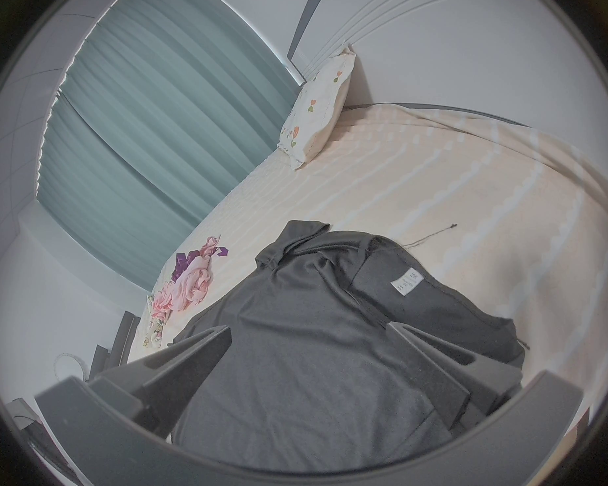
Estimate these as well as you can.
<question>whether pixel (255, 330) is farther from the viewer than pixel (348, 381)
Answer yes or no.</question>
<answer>Yes</answer>
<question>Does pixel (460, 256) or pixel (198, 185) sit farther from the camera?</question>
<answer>Pixel (198, 185)</answer>
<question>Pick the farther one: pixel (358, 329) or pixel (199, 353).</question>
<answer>Pixel (358, 329)</answer>
